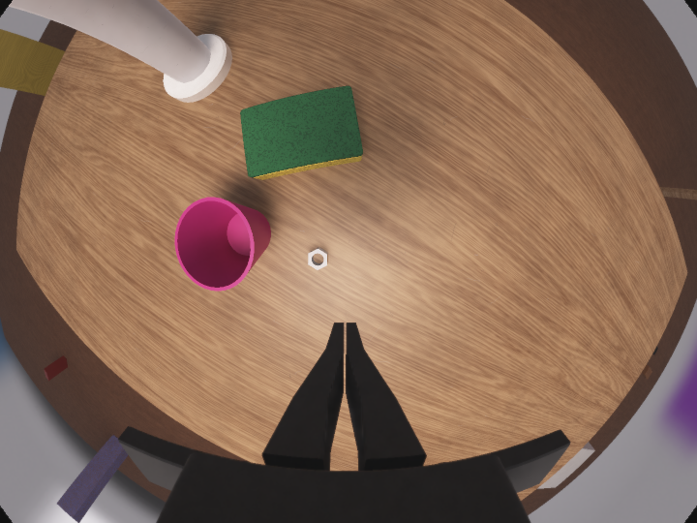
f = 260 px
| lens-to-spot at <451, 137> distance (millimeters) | 243 |
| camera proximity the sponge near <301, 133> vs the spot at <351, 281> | sponge near <301, 133> |
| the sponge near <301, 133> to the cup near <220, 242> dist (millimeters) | 137 |
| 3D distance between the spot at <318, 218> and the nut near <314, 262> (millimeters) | 46 |
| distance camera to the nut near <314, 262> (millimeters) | 269 |
